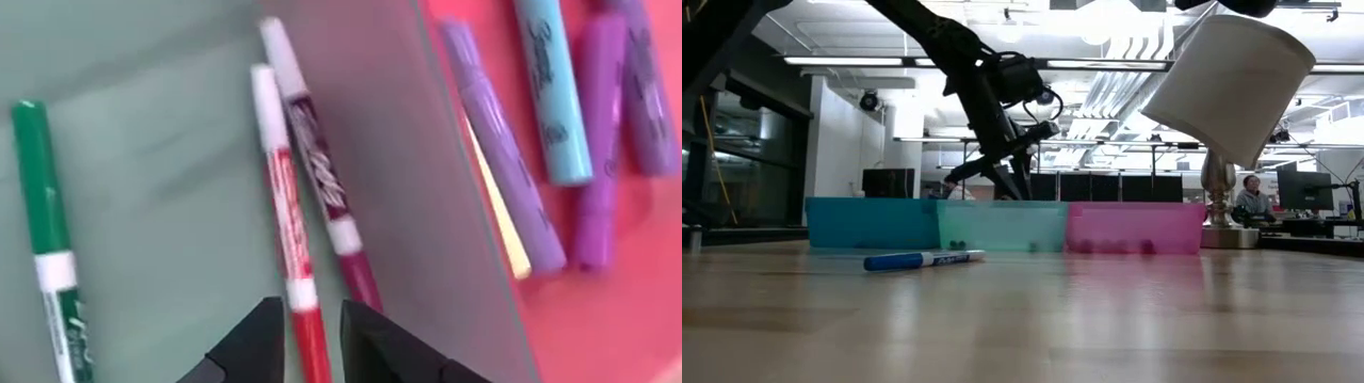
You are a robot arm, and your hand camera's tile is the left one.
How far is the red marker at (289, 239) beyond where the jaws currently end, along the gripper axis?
Looks like 6.2 centimeters.
